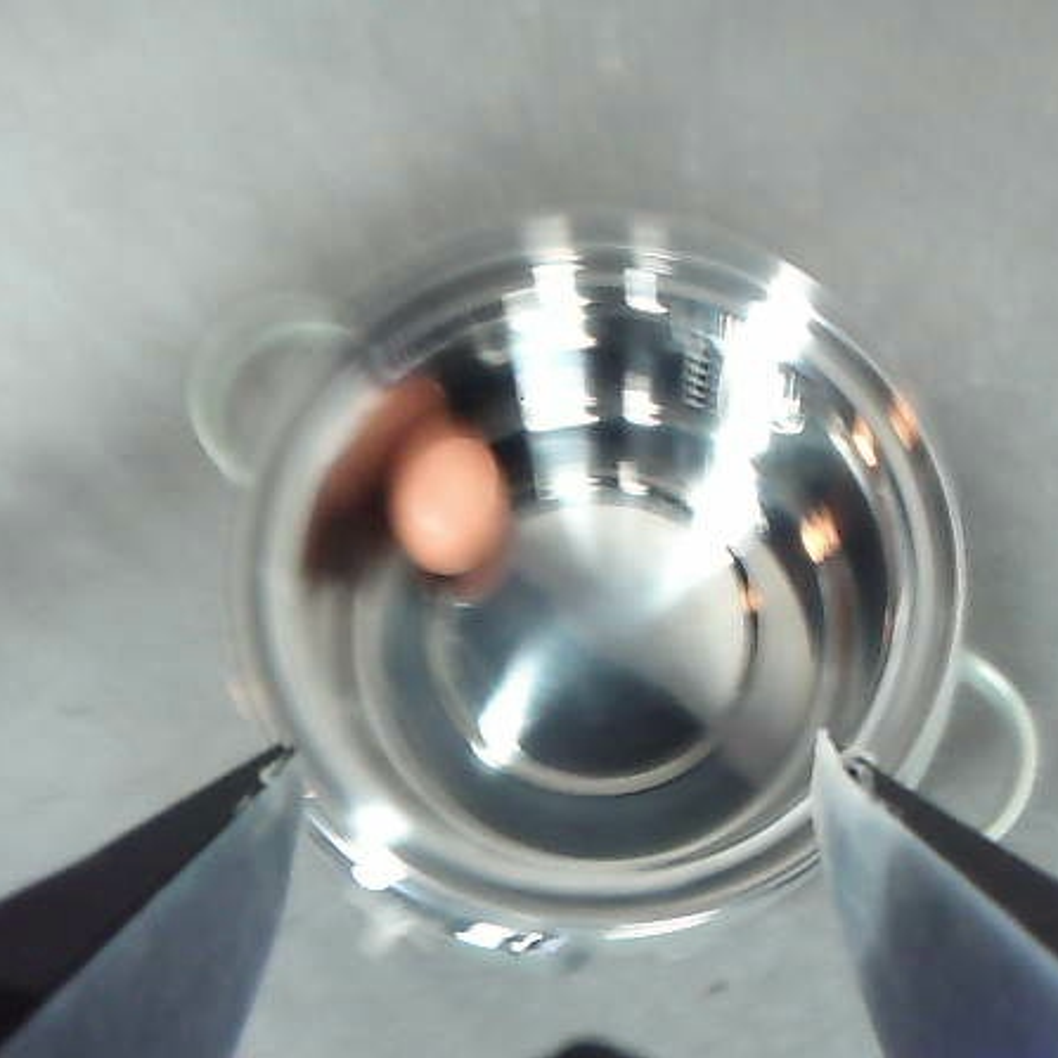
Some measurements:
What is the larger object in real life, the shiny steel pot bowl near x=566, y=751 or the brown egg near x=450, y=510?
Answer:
the shiny steel pot bowl
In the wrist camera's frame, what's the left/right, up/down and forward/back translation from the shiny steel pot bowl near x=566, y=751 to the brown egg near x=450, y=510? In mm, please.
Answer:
left 42 millimetres, up 95 millimetres, back 34 millimetres
